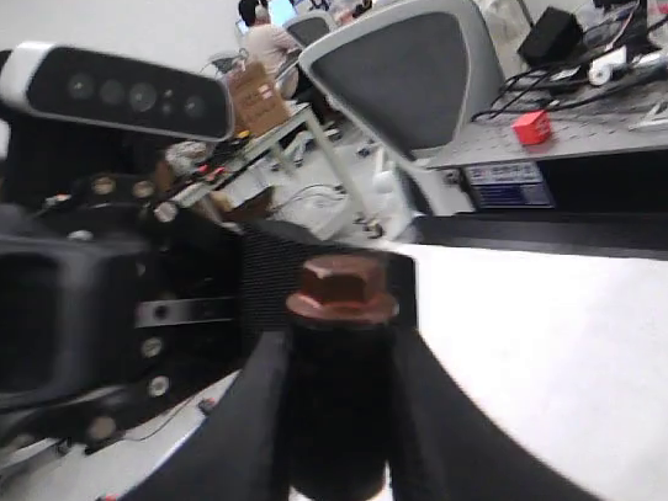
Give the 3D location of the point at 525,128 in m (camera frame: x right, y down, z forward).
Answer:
(0.256, -0.163, 0.799)

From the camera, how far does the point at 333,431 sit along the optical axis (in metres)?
0.108

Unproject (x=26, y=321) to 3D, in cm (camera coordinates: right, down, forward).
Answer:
(-7.7, 1.8, 15.4)

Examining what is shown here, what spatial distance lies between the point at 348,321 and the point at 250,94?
244.5 centimetres

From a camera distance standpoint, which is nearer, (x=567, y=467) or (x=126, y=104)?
(x=126, y=104)

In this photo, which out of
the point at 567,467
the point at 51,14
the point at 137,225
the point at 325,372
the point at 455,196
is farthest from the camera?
the point at 51,14

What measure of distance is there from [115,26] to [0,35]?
646mm

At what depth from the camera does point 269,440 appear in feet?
0.301

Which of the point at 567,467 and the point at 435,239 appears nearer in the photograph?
the point at 567,467

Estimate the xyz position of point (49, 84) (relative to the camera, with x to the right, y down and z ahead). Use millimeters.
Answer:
(-81, -48, 173)

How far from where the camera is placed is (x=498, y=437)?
86mm

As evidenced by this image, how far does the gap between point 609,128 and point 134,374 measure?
67.7 centimetres

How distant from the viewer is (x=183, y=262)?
19.7cm

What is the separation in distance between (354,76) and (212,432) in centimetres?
121.4

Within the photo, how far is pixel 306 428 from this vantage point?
0.109m

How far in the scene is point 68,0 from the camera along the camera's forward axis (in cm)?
366.9

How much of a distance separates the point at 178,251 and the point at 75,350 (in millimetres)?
52

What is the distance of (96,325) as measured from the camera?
15.4 centimetres

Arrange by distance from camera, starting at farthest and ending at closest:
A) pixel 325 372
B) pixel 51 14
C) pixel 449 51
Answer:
1. pixel 51 14
2. pixel 449 51
3. pixel 325 372

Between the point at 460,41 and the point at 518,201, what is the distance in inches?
15.77

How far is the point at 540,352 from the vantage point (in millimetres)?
553

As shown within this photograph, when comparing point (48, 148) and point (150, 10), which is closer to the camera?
point (48, 148)

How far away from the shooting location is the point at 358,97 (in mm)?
1281
